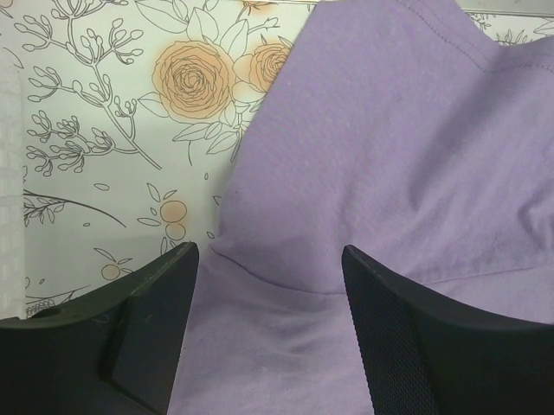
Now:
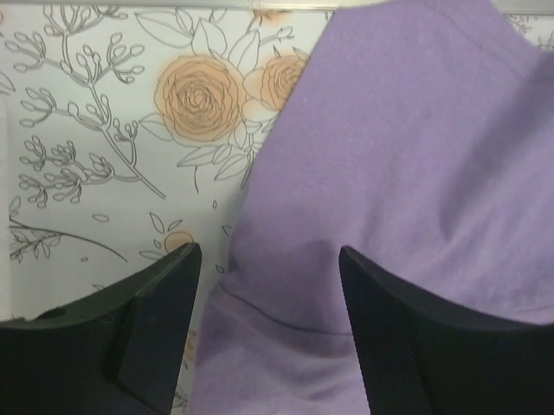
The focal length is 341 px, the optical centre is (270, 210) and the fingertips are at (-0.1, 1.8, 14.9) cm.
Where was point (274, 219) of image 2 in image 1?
[260, 191]
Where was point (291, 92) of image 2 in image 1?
[276, 76]
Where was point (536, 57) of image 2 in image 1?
[494, 51]
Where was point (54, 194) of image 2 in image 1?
[59, 164]
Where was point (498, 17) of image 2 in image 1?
[460, 14]
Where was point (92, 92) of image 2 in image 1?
[94, 71]
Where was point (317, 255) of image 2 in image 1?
[299, 224]
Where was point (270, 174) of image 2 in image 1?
[257, 149]
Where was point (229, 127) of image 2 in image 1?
[220, 106]
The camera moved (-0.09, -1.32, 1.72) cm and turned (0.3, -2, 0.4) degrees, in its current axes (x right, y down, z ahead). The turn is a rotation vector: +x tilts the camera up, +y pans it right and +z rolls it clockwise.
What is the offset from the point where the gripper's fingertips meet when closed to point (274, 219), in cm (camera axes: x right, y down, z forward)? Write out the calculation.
Same point in image 1: (260, 191)
Lens distortion: small
With the camera's turn undone = (260, 191) rotated by (-0.3, 2, -0.4) degrees = (272, 193)
Parallax in y = 193 - 219 = -26 px
Pixels from centre = 193 - 210 = -17 px
Depth = (focal length · move down - pixels from centre · move ahead) / parallax = (341 · (-1.32) - (-17) · 1.72) / (-26) = (-450.12 - (-29.24)) / (-26) = -420.88 / (-26) = 16.2 cm
Right of the camera = (x - centre x) · depth / focal length = (274 - 270) · 16.2 / 341 = 0.2 cm
Down from the camera = (y - centre y) · depth / focal length = (219 - 210) · 16.2 / 341 = 0.4 cm
From the fingertips = (right, down, depth) - fingertips = (0.2, 0.4, 16.2) - (-0.1, 1.8, 14.9) = (0.3, -1.4, 1.3) cm
Would closing now pinch that exact spot? no
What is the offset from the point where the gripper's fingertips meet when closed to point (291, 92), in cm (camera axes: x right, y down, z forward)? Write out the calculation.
Same point in image 1: (276, 76)
Lens distortion: small
With the camera's turn undone = (276, 76) rotated by (-0.3, 2, -0.4) degrees = (287, 78)
Parallax in y = 78 - 92 = -14 px
Pixels from centre = 78 - 210 = -132 px
Depth = (focal length · move down - pixels from centre · move ahead) / parallax = (341 · (-1.32) - (-132) · 1.72) / (-14) = (-450.12 - (-227.04)) / (-14) = -223.08 / (-14) = 15.9 cm
Right of the camera = (x - centre x) · depth / focal length = (291 - 270) · 15.9 / 341 = 1.0 cm
Down from the camera = (y - centre y) · depth / focal length = (92 - 210) · 15.9 / 341 = -5.5 cm
From the fingertips = (right, down, depth) - fingertips = (1.0, -5.5, 15.9) - (-0.1, 1.8, 14.9) = (1.1, -7.3, 1.0) cm
Would closing now pinch that exact spot? no
